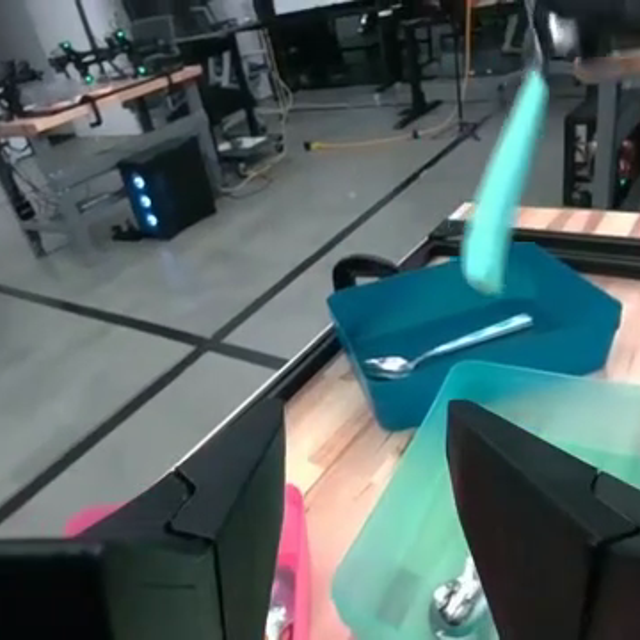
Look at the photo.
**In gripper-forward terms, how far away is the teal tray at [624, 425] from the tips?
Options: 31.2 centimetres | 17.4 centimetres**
31.2 centimetres

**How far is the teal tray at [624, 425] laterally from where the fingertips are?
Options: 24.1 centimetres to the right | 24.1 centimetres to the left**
24.1 centimetres to the right

